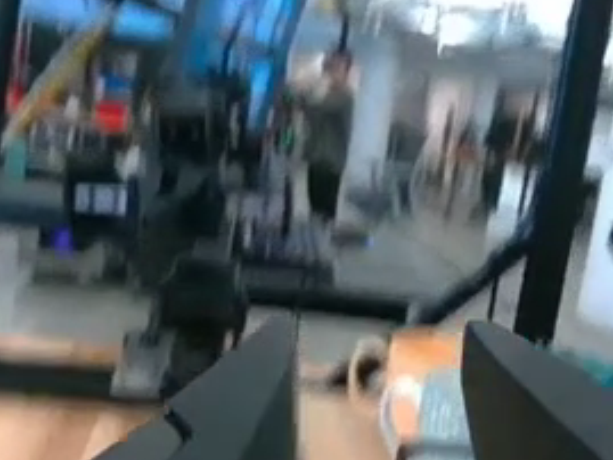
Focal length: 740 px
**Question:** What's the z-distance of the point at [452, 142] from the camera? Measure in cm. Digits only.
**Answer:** 430.5

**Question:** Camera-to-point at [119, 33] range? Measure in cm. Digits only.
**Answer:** 131.2

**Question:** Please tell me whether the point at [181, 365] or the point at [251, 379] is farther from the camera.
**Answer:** point at [181, 365]

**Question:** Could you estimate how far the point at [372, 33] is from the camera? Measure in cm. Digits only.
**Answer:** 423.3

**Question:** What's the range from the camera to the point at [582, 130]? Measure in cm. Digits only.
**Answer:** 74.8

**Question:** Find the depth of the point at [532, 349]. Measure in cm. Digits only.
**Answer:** 9.2

